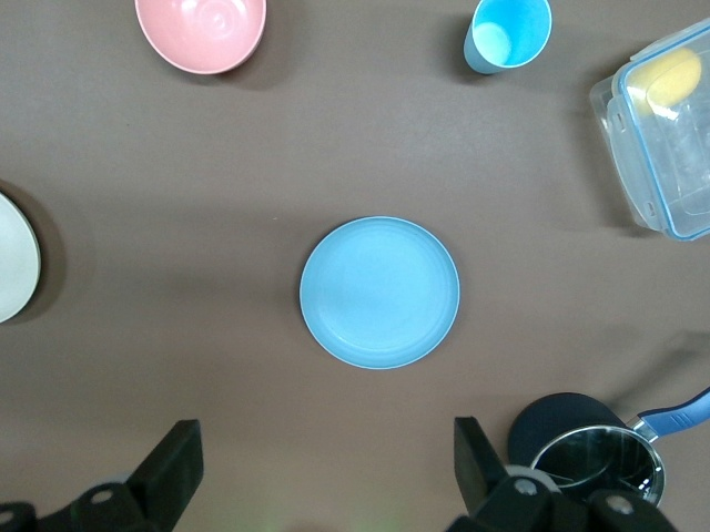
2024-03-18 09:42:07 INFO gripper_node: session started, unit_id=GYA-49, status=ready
Give the 3D distance separating the spot at pixel (302, 447) and the spot at pixel (205, 384). Report lengths in m. Roughly is fine. Just the number. 0.16
Which is farther away in this picture, the spot at pixel (465, 488) or the blue plate at (379, 292)? blue plate at (379, 292)
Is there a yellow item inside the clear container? Yes, a yellow item is inside the clear container.
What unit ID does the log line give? GYA-49
How far does the spot at pixel (144, 67) lie from the point of view of this shot (m)? Roughly is fine. Just the number. 0.51
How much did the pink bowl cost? Can't tell from the photo
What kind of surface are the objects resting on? A plain grayish-brown surface
Depth reading at the spot at pixel (164, 24) (m)? Roughly is fine. Just the number. 0.48
